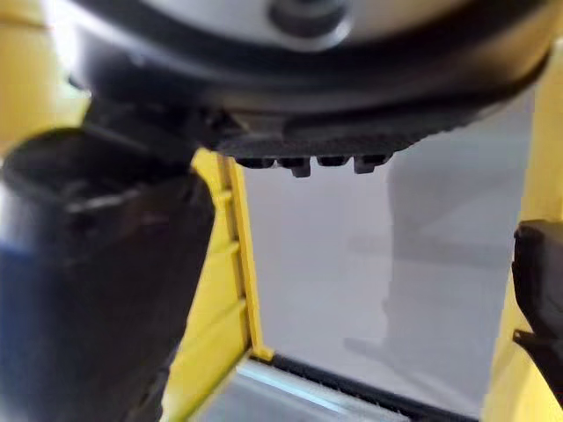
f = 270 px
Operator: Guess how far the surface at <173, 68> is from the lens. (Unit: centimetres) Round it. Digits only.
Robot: 5
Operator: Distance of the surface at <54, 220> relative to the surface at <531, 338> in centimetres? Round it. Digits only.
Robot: 24
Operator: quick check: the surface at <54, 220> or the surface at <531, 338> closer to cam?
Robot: surface at <54, 220>
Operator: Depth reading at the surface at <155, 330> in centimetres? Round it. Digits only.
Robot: 6
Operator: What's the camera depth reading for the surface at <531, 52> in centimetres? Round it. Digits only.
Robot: 5
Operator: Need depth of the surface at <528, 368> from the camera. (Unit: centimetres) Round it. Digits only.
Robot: 19
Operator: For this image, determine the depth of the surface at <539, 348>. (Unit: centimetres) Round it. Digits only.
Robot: 16
